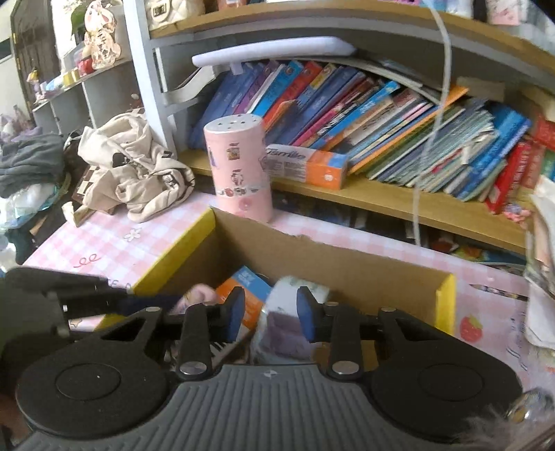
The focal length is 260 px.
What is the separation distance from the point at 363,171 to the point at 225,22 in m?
0.347

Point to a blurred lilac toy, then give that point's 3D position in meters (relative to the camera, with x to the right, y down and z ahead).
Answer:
[284, 331], at (0.013, 0.078, 0.192)

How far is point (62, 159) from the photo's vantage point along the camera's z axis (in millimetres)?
492

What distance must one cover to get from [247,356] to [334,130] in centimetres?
35.5

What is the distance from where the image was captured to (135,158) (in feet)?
1.444

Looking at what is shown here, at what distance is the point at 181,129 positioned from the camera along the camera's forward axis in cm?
50.2

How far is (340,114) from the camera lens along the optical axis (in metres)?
0.370

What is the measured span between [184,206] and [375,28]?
1.504ft

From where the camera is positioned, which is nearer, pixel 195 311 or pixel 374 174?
pixel 195 311

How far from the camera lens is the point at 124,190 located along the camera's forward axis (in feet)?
1.483

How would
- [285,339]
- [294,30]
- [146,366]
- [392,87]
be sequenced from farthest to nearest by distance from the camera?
[294,30] > [392,87] > [285,339] > [146,366]

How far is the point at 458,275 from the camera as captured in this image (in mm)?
296

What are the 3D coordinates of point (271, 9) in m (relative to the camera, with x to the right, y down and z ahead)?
(0.004, -0.292, 0.248)

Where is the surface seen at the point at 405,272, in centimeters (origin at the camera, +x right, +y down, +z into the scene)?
(11.2, 3.3, 19.0)

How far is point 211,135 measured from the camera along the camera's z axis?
311 millimetres

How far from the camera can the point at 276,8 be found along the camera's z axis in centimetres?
24.5

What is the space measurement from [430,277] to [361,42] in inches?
15.51
